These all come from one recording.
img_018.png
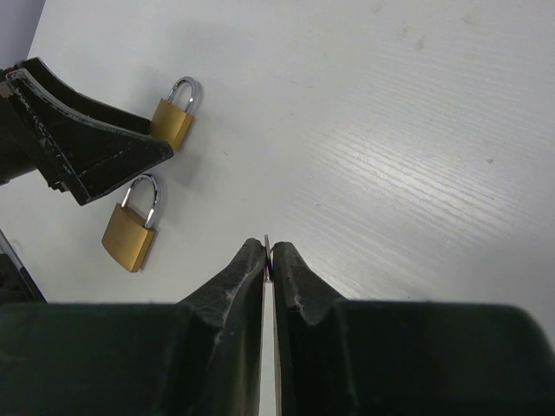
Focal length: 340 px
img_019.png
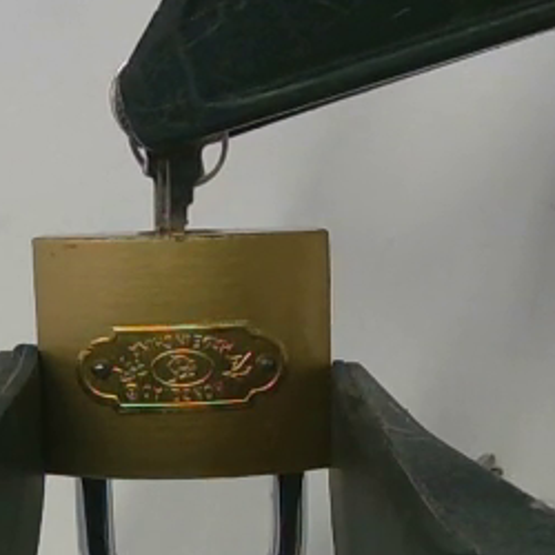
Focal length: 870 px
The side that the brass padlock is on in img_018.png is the left.
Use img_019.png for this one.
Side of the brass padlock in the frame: left.
